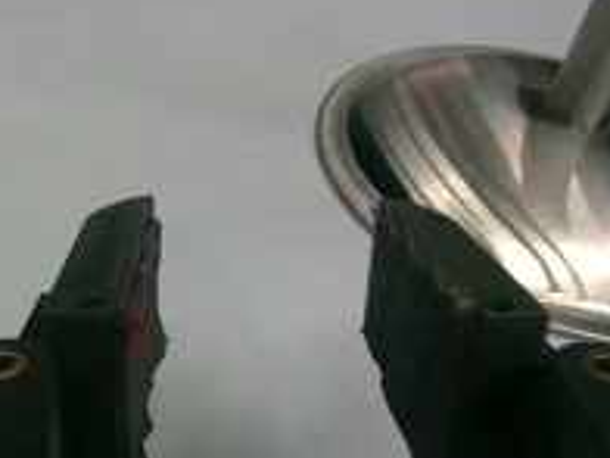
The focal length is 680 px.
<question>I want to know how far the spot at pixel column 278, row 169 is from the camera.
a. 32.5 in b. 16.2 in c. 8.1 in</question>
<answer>c</answer>
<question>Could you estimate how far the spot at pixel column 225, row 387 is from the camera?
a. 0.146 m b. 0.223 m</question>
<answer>a</answer>
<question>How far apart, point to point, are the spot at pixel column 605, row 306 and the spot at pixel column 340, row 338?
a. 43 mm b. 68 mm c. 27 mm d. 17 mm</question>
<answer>b</answer>
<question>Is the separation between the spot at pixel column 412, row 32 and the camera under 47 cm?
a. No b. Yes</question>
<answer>b</answer>
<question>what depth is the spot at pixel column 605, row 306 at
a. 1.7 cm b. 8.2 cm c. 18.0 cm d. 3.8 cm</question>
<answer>c</answer>
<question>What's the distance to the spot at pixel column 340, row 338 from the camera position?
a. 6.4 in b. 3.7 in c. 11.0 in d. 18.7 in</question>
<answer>a</answer>
